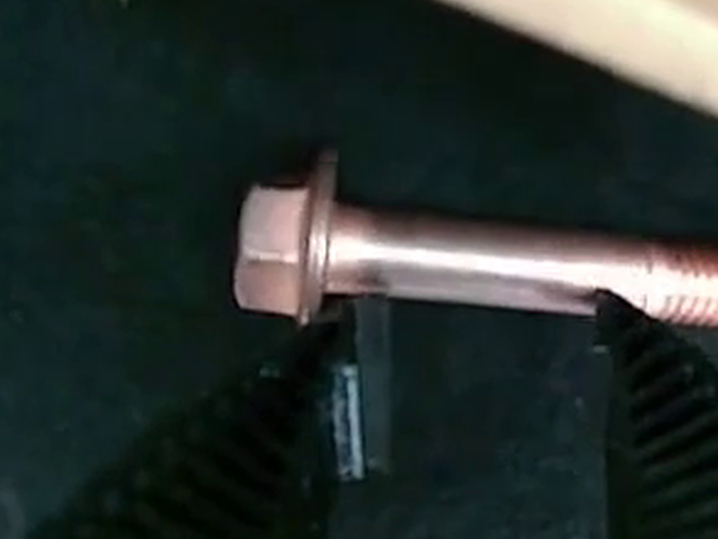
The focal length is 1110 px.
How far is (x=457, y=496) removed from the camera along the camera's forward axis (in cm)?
15.6

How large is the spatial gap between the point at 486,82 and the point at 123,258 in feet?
0.17

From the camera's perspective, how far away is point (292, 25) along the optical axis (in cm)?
12.6

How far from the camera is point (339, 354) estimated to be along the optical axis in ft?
0.40

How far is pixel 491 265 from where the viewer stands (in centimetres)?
13.3

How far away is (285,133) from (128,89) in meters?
0.02

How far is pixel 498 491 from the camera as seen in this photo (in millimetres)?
155

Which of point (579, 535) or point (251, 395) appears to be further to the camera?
point (579, 535)

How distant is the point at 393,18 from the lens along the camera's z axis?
0.12 metres

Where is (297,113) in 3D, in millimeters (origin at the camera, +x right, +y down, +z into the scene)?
(-7, -18, 132)

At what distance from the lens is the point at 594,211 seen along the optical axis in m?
0.13

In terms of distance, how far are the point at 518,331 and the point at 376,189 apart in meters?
0.03

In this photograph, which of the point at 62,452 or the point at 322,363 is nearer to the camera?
the point at 322,363

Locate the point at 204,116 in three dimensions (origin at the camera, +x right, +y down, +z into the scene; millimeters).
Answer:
(-18, -18, 133)

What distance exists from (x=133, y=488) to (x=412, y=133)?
55 millimetres

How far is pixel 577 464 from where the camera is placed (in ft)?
0.50
